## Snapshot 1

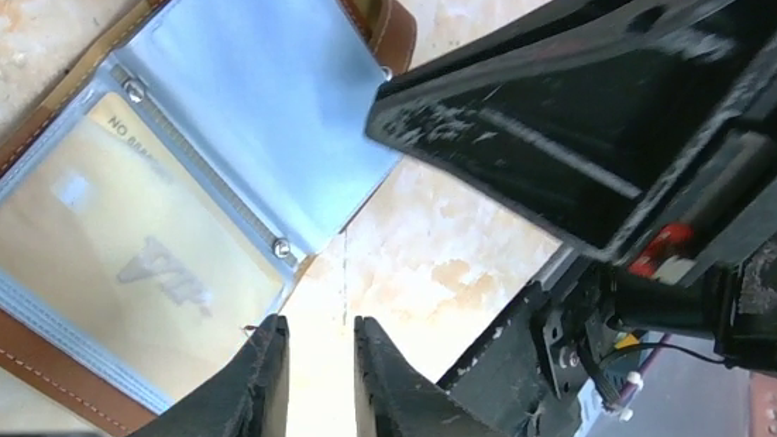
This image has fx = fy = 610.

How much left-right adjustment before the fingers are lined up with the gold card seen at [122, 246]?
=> Left: 0.055m
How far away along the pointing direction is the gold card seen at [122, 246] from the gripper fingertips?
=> Approx. 0.028m
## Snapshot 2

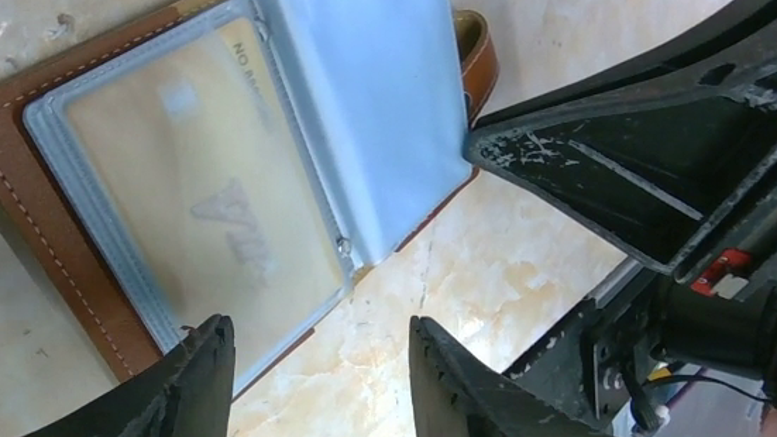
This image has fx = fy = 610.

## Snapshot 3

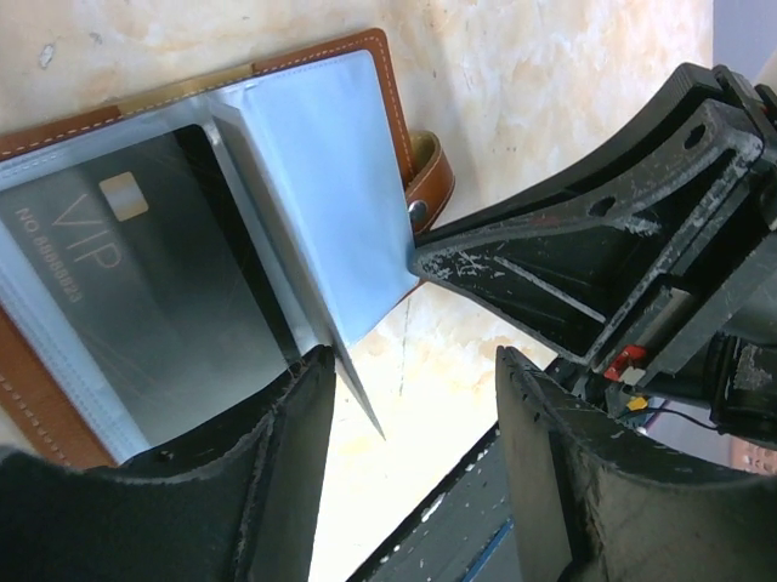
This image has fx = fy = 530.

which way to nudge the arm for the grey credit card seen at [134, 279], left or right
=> Left
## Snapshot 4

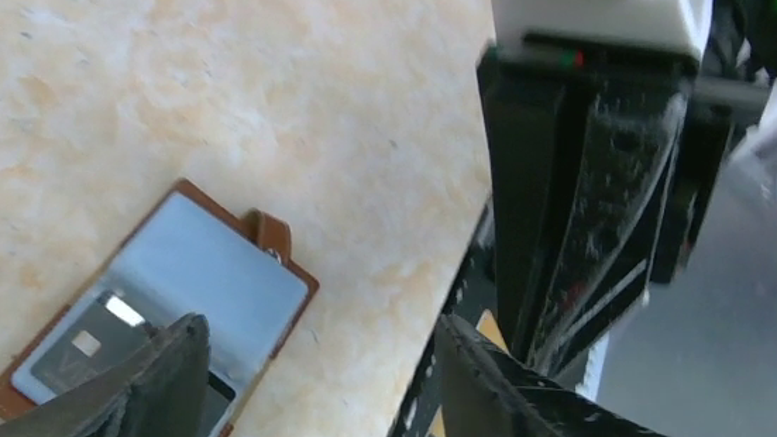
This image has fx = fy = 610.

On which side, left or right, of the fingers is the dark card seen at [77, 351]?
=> Left
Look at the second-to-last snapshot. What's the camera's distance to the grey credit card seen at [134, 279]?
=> Approx. 0.140m
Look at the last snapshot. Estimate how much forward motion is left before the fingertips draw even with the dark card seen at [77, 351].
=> Approx. 0.067m
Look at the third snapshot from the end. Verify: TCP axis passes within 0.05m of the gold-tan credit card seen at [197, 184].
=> Yes
